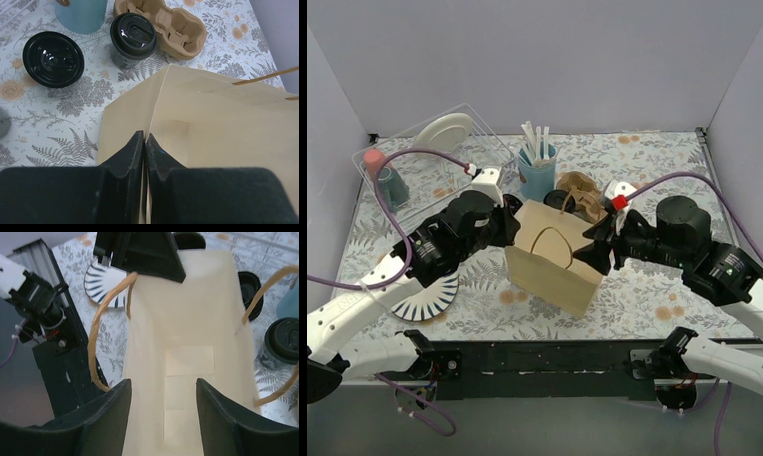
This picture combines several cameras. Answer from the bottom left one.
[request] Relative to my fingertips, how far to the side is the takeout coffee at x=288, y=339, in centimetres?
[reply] Should be 21.5 cm right.
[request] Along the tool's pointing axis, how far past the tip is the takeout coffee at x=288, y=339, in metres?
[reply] Approx. 0.177 m.
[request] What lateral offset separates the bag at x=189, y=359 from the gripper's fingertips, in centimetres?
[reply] Approximately 5.0 cm right.
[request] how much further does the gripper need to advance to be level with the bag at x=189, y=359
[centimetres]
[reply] Estimated 19.4 cm.
